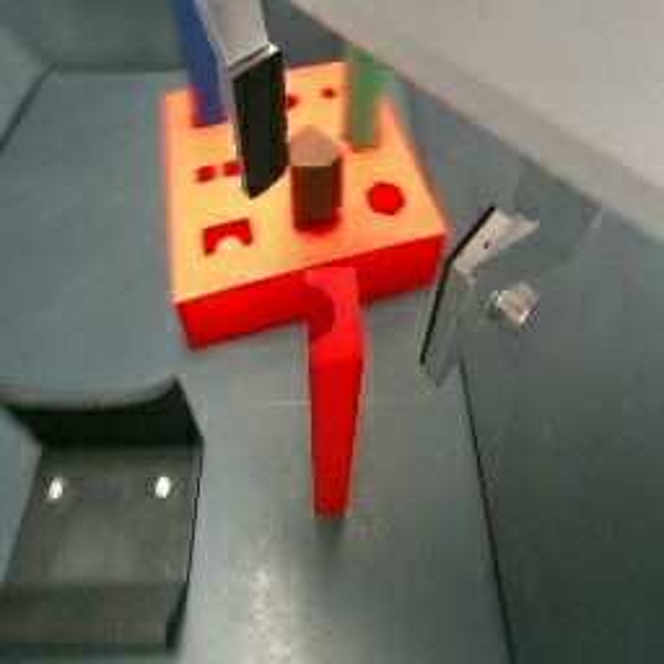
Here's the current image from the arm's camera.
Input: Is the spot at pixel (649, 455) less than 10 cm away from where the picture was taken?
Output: Nope.
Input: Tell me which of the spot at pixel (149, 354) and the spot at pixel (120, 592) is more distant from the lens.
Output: spot at pixel (149, 354)
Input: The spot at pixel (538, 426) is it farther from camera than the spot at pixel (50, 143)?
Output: Nope.
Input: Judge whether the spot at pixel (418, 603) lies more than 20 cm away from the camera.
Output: Yep.
